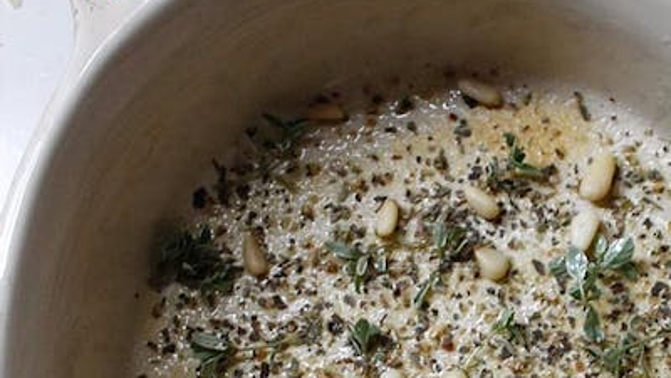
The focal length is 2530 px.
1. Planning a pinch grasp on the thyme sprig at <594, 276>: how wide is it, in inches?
~0.5 in
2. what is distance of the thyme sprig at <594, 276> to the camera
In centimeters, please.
~45.5 cm
